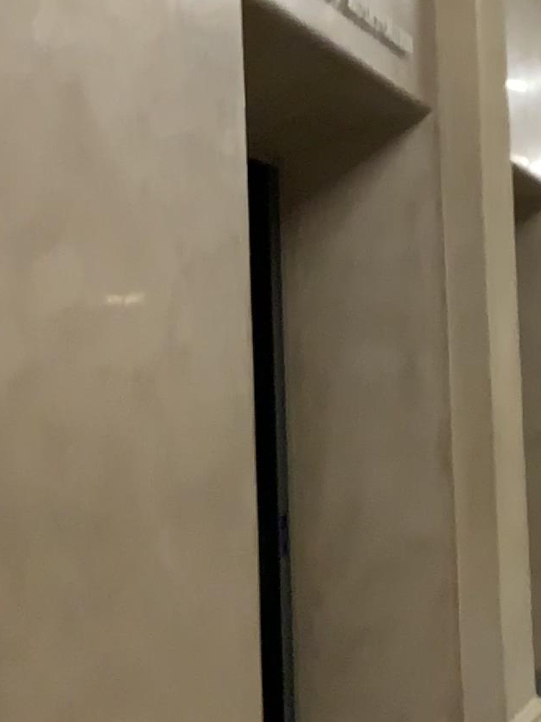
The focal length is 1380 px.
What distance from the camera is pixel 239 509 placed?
12.4 ft

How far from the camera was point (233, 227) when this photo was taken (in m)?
3.79

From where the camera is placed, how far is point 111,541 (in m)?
3.14

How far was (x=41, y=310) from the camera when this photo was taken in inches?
115

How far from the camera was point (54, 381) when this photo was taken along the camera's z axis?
2945 mm

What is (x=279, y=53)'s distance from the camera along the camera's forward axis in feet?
14.7

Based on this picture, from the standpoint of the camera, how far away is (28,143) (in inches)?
114

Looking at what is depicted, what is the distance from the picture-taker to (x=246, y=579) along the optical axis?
12.5ft

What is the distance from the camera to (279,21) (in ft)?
13.8
